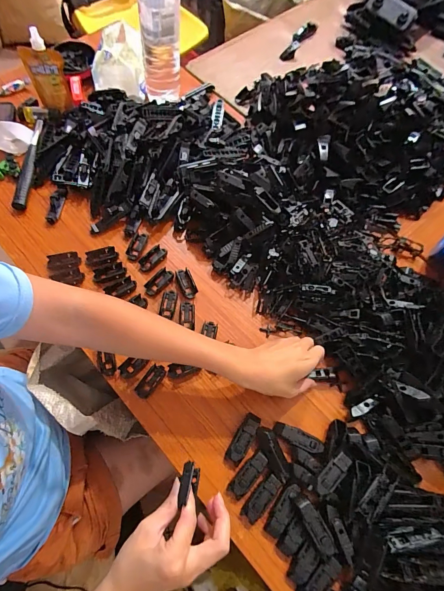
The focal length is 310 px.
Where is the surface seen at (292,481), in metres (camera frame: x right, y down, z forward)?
(0.084, 0.229, 0.361)

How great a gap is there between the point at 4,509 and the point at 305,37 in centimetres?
102.4

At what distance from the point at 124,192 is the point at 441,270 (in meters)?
0.523

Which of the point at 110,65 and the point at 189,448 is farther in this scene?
the point at 110,65

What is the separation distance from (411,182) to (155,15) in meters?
0.480

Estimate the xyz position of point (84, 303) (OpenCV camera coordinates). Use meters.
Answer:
(-0.139, 0.011, 0.300)

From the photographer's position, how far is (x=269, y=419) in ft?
1.330

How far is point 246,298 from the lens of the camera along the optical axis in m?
0.487

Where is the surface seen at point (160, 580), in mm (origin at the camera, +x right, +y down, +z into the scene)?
(-53, 250, 233)

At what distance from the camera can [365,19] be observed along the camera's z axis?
806 millimetres

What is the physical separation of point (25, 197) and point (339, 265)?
51.1 cm

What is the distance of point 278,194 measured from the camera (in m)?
0.488

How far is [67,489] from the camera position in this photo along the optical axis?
16.74 inches

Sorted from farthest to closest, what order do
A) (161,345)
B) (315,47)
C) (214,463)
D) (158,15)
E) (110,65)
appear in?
(315,47) → (110,65) → (158,15) → (214,463) → (161,345)

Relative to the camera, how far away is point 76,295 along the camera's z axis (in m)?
0.299

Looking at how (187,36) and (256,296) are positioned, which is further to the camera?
(187,36)

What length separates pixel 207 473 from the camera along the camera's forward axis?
36.2 centimetres

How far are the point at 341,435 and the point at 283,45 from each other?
0.799m

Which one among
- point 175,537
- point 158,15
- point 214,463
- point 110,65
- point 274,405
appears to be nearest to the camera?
point 175,537

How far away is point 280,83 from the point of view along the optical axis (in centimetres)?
67.2

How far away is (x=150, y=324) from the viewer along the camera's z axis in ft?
1.084

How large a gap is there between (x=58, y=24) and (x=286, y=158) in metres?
1.801

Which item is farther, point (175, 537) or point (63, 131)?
point (63, 131)
